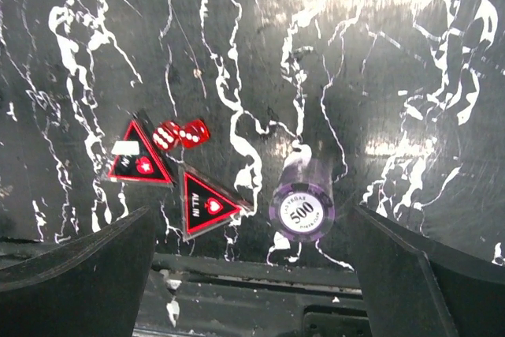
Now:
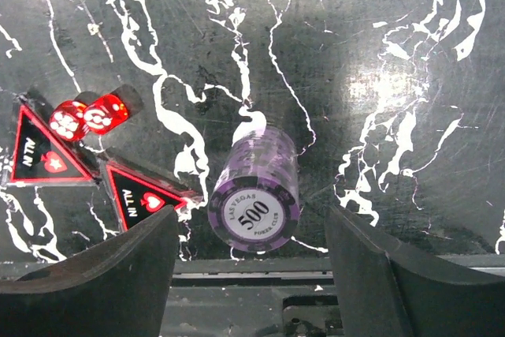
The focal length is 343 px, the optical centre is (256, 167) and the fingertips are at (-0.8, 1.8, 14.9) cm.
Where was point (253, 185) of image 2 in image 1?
[305, 190]
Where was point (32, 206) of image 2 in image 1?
[116, 199]
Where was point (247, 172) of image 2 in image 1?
[300, 181]
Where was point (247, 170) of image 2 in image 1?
[300, 180]
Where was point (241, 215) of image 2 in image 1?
[292, 212]
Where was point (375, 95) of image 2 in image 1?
[396, 142]
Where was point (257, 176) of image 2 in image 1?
[308, 184]
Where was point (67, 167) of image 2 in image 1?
[154, 171]
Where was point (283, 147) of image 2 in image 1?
[323, 172]
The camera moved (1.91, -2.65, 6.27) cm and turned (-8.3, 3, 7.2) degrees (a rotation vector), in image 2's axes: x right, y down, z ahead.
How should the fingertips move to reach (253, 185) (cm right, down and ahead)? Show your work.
Match in image 1: (305, 190)
Lens distortion: small
Without the rotation = (305, 190) rotated by (8.3, -3, -7.2) degrees = (286, 135)
Shift in y = 135 - 185 = -50 px
Pixels from centre = 135 - 167 = -32 px
Depth = (focal length × move down - pixels from centre × move ahead) / shift = (343 × (-2.65) - (-32) × 6.27) / (-50) = (-908.95 - (-200.64)) / (-50) = -708.31 / (-50) = 14.2 cm
Right of the camera = (x - centre x) × depth / focal length = (253 - 256) × 14.2 / 343 = -0.1 cm
Down from the camera = (y - centre y) × depth / focal length = (185 - 167) × 14.2 / 343 = 0.7 cm
Offset = (right, down, depth) - fingertips = (-0.1, 0.7, 14.2) - (-0.8, 1.8, 14.9) = (0.7, -1.1, -0.7) cm
If I closed now, would that point be between the fingertips? maybe
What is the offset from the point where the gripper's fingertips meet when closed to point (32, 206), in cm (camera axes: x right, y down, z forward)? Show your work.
Match in image 1: (116, 199)
Lens distortion: small
Without the rotation = (116, 199) rotated by (8.3, -3, -7.2) degrees = (98, 168)
Shift in x = 98 - 32 = 66 px
Pixels from centre = 98 - 256 = -158 px
Depth = (focal length × move right - pixels from centre × move ahead) / shift = (343 × 1.91 - (-158) × 6.27) / 66 = (655.13 - (-990.66)) / 66 = 1645.79 / 66 = 24.9 cm
Right of the camera ≈ -16.4 cm
Down from the camera ≈ 2.9 cm
Offset = (right, down, depth) - fingertips = (-16.4, 2.9, 24.9) - (-0.8, 1.8, 14.9) = (-15.6, 1.1, 10.0) cm
If I closed now, would that point be between the fingertips? no
